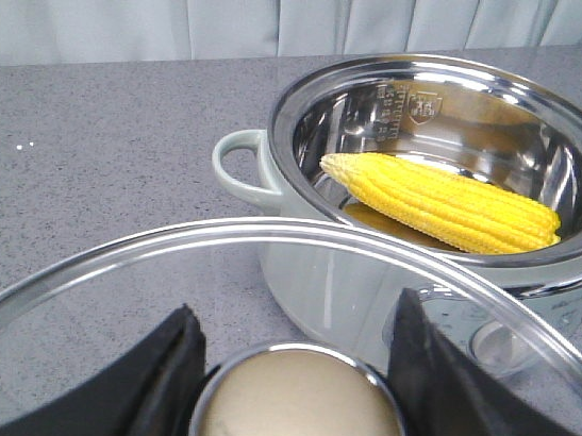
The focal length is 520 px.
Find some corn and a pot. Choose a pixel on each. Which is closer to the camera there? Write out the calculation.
Corn: pixel (479, 217), depth ≈ 35.7 cm
Pot: pixel (474, 117), depth ≈ 43.2 cm
Compare the depths: 35.7 < 43.2
Closer: corn
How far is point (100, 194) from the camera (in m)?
0.484
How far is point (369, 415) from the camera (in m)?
0.097
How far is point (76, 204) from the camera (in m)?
0.471
